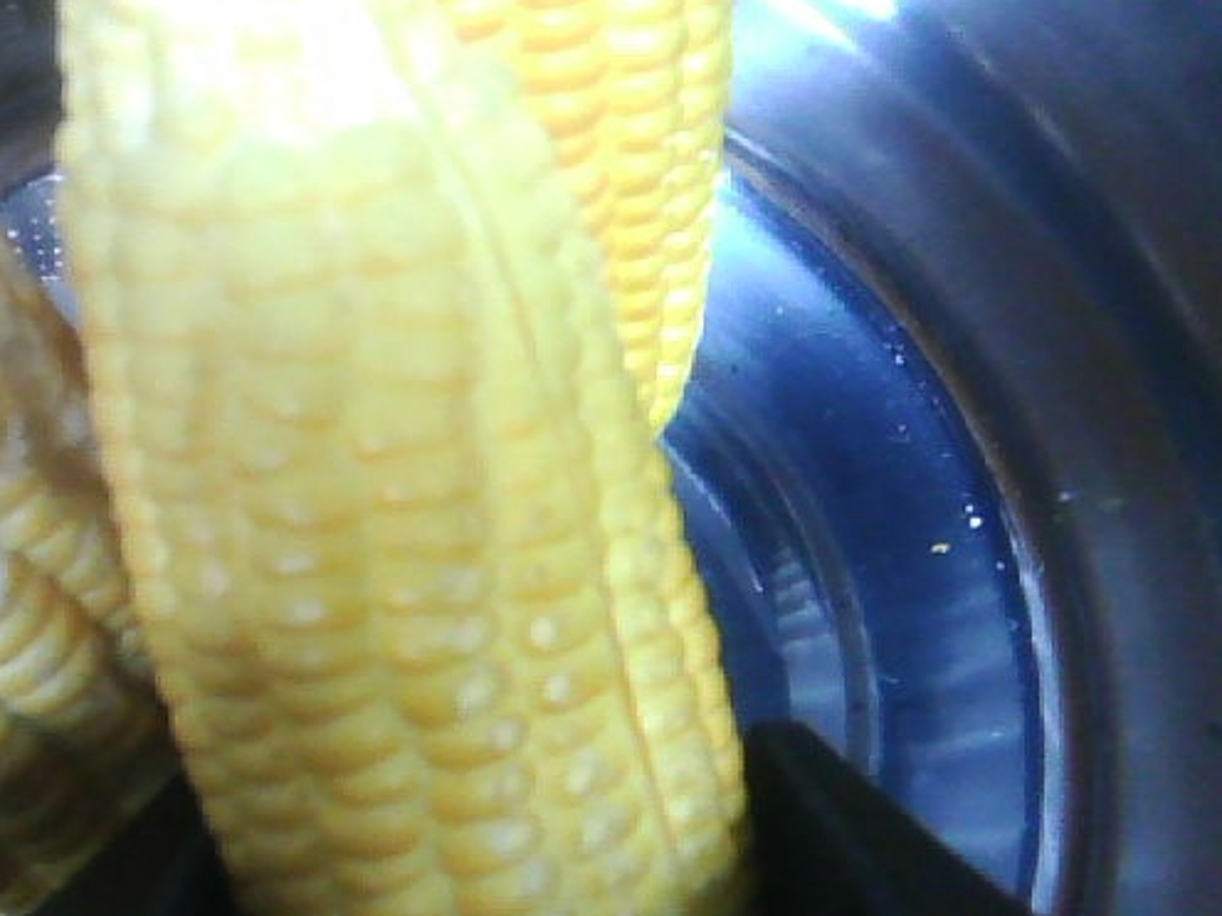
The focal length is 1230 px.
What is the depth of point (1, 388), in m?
0.09
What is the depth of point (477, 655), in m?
0.08
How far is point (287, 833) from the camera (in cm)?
8.5
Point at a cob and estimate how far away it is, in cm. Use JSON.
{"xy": [423, 608], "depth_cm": 8.0}
